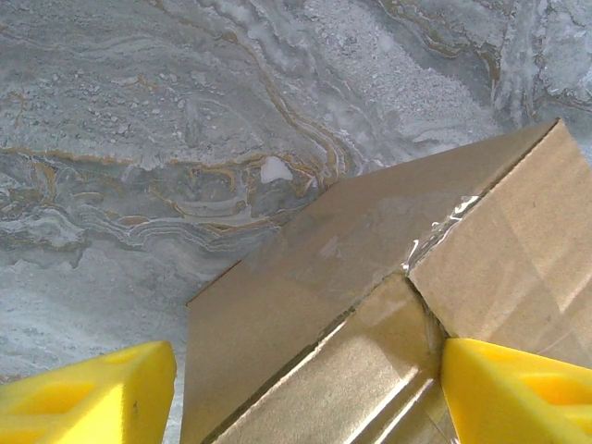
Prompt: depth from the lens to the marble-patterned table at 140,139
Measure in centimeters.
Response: 22.2

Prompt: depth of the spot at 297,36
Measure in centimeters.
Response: 24.8

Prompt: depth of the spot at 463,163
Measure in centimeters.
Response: 11.5

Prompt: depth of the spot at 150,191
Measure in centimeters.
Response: 22.4

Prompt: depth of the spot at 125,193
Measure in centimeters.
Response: 22.0

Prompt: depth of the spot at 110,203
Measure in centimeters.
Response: 21.8

